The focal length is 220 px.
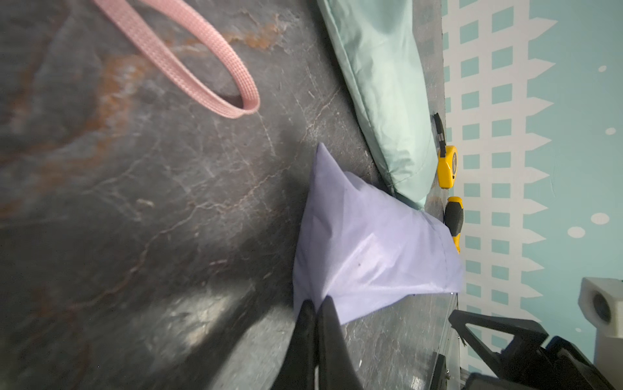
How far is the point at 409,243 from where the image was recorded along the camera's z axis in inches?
5.76

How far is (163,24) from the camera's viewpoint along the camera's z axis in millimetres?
68

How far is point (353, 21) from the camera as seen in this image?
0.347 feet

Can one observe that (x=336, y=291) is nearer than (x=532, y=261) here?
Yes

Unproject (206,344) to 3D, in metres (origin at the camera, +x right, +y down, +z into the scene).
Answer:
(-0.039, 0.053, 0.080)

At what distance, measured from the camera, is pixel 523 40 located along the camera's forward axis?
1.266 feet

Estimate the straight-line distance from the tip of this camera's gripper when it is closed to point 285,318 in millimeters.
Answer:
22

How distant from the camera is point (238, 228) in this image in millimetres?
89

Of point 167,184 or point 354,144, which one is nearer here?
point 167,184

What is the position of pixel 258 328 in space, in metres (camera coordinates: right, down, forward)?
(-0.025, 0.058, 0.097)

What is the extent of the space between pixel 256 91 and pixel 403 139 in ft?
0.343

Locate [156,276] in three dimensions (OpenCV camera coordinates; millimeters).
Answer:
(-49, 25, 68)

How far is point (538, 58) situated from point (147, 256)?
589 millimetres

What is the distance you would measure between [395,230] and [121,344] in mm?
129

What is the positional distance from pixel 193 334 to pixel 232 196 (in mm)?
47

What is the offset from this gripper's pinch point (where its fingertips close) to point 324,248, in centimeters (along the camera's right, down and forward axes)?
(0.4, -2.6, 0.2)

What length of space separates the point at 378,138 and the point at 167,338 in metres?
0.142

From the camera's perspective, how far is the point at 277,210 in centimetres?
10.5

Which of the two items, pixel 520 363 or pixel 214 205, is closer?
pixel 214 205

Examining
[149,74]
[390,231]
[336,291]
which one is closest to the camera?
[149,74]

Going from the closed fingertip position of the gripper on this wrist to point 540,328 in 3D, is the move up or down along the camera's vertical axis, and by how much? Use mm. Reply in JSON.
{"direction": "down", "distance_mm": 83}

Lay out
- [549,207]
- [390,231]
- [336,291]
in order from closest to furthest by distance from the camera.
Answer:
[336,291] → [390,231] → [549,207]

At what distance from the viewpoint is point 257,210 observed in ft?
0.316

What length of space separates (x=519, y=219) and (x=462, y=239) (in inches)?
4.51

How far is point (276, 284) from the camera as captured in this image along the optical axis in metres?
0.105

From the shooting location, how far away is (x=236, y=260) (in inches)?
3.48

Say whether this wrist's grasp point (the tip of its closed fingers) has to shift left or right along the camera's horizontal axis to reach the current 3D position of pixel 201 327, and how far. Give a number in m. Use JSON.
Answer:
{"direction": "left", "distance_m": 0.041}
